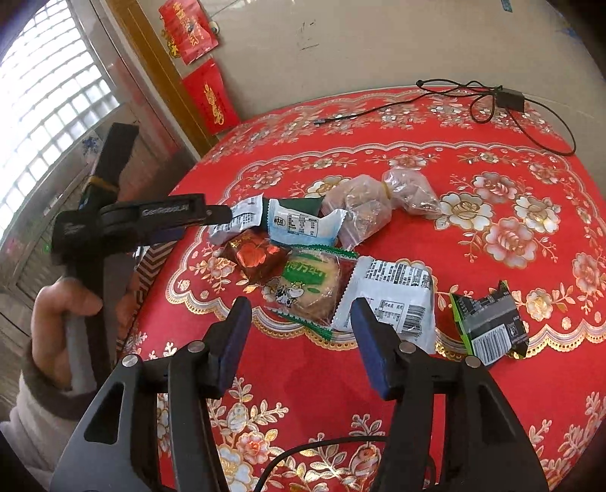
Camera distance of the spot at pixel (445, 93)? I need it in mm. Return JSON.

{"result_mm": 359}

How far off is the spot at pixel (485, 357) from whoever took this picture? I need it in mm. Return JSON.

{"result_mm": 93}

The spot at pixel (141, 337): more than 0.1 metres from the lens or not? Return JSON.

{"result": true}

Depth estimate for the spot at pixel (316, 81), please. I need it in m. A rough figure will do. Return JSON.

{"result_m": 0.52}

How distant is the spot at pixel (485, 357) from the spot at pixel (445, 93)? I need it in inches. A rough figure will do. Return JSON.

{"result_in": 21}

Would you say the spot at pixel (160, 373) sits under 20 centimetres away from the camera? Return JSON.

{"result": true}

